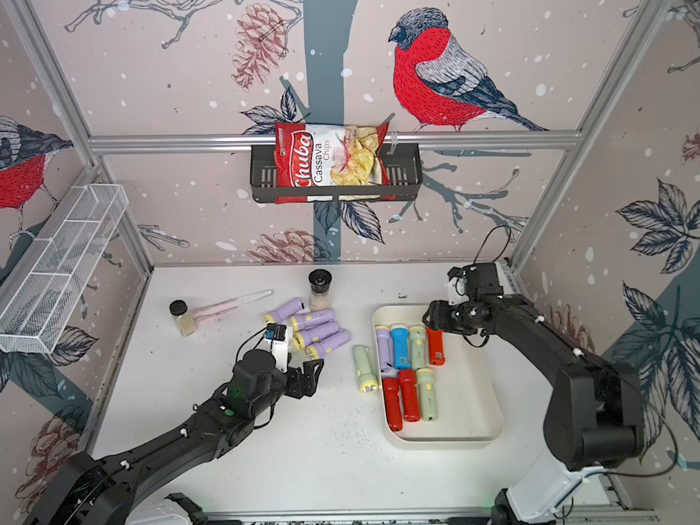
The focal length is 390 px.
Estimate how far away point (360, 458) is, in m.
0.851
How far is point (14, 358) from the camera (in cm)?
74.1
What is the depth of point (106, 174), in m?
1.010
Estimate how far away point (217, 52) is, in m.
0.825
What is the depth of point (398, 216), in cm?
115.9
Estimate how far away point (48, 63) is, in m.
0.796
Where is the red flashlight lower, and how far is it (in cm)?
(408, 377), 94.4 cm
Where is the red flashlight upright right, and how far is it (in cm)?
(391, 386), 91.8 cm
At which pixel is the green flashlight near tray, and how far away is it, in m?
(366, 367), 0.965 m
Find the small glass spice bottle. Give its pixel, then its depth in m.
(178, 308), 0.985 m
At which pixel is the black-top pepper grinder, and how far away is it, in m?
(319, 279), 1.038 m
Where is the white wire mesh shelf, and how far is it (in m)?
(33, 322), 0.707 m
